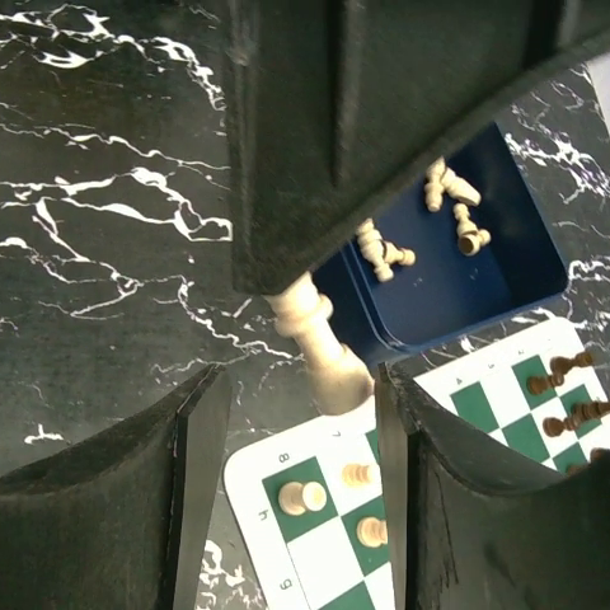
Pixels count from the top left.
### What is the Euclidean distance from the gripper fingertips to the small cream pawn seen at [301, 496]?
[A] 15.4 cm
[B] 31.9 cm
A

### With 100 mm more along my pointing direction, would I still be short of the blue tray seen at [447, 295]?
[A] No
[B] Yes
B

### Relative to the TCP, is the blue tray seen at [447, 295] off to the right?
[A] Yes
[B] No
A

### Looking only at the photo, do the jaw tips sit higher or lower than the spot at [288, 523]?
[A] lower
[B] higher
B

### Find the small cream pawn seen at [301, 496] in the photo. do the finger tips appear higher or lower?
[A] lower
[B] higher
B

